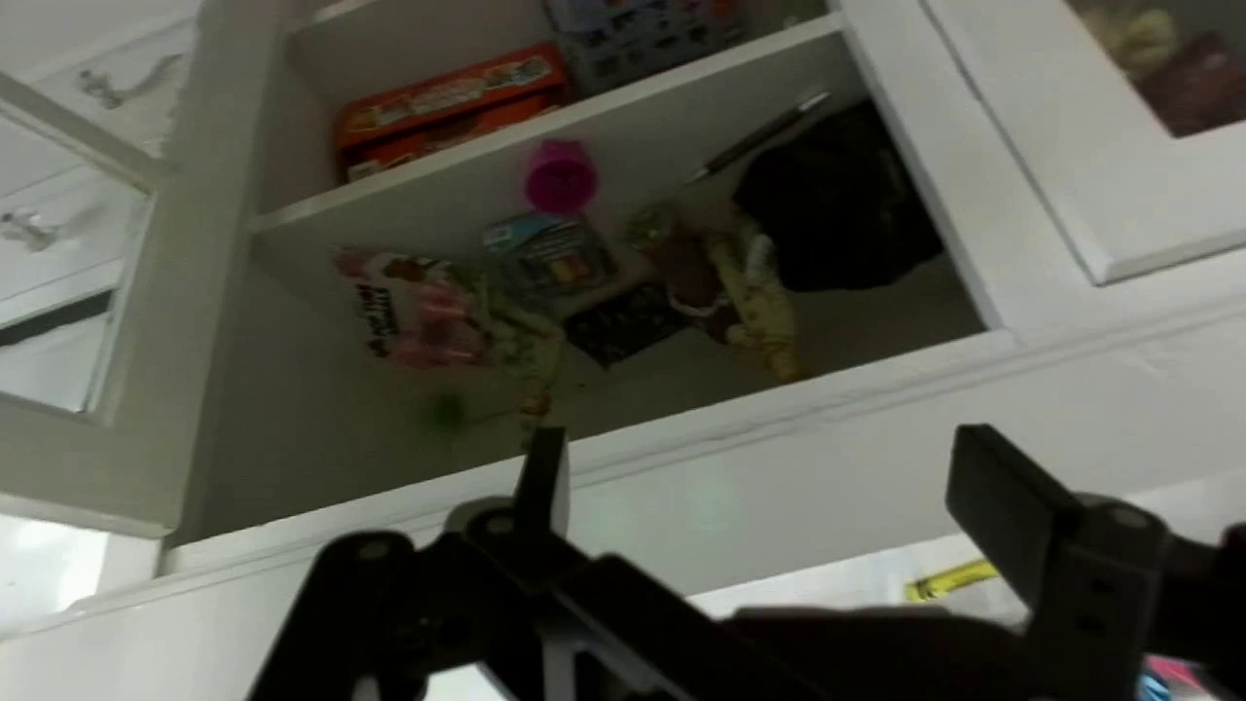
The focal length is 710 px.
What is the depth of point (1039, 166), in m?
0.39
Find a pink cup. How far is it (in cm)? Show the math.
Pixel: (562, 177)
Edge pixels: (561, 140), (561, 214)
Size in the image = 214 - 140 = 74 px
Actual size ≈ 6.3 cm
Distance from the camera = focal length · actual size / size in the image = 710 · 6.3 / 74 = 60.4 cm
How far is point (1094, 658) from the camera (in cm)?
7.8
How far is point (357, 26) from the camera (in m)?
0.76
